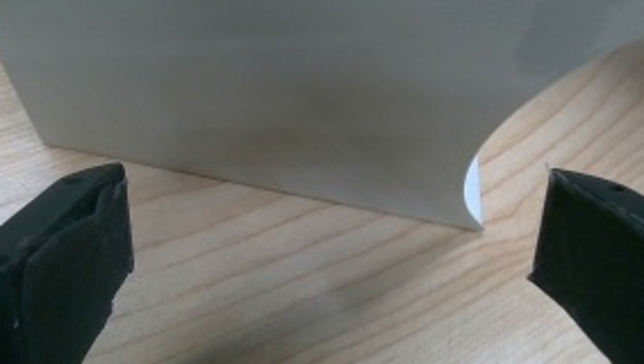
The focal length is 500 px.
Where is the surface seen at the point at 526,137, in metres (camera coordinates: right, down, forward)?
(0.075, -0.017, 0.187)

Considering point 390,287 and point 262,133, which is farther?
point 390,287

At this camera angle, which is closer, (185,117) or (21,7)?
(21,7)

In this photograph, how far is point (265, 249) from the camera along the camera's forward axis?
143mm

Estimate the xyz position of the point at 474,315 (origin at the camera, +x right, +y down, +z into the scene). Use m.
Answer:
(0.045, 0.039, 0.152)

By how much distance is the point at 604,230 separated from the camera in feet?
0.266

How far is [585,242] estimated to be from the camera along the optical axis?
85 mm

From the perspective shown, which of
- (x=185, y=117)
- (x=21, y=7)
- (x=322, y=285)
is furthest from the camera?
(x=322, y=285)

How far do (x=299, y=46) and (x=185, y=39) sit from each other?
0.021 metres

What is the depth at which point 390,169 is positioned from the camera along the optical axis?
0.445 feet

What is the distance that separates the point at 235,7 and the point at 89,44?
28 mm

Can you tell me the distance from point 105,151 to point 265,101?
0.214 feet

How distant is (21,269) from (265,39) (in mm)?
51

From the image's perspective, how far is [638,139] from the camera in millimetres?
202

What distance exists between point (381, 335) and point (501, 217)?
0.196 ft

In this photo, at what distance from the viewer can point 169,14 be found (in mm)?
90

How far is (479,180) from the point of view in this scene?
0.171 meters

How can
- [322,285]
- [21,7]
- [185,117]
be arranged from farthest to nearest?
[322,285]
[185,117]
[21,7]

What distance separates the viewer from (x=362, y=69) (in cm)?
10.1

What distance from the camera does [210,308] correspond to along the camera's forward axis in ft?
0.435

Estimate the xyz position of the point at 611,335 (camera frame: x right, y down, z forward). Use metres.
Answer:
(0.045, 0.024, 0.081)

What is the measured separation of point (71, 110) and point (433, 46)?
0.264ft

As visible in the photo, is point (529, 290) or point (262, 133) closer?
point (262, 133)
